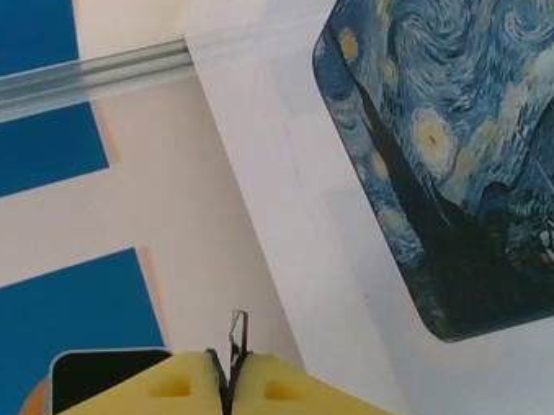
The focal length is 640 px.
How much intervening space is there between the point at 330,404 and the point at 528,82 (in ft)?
0.377

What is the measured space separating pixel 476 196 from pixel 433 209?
0.086ft

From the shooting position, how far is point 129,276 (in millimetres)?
765

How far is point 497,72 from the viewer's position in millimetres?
172

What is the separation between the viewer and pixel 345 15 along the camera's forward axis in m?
0.235

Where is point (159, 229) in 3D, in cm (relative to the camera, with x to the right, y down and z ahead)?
(-14.6, 2.7, 79.0)

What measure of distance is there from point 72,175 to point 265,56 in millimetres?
358

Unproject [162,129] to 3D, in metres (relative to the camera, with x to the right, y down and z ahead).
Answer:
(-0.151, -0.102, 0.831)

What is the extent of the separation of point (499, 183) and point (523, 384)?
189mm

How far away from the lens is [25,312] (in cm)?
72.9

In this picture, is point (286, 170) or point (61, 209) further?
point (61, 209)

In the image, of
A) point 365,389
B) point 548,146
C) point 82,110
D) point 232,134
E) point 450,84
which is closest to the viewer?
point 548,146

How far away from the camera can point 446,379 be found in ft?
1.349

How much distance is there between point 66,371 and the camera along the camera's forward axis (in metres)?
0.210

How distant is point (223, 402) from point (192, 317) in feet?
2.304

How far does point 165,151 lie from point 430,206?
636mm

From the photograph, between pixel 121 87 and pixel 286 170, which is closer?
pixel 286 170

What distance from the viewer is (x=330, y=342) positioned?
1.971ft

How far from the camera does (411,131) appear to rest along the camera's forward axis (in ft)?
0.723

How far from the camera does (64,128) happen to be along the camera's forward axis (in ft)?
2.637

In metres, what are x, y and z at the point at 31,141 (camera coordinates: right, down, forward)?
(-0.312, -0.084, 0.790)

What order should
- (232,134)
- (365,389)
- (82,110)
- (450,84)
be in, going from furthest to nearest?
1. (82,110)
2. (232,134)
3. (365,389)
4. (450,84)
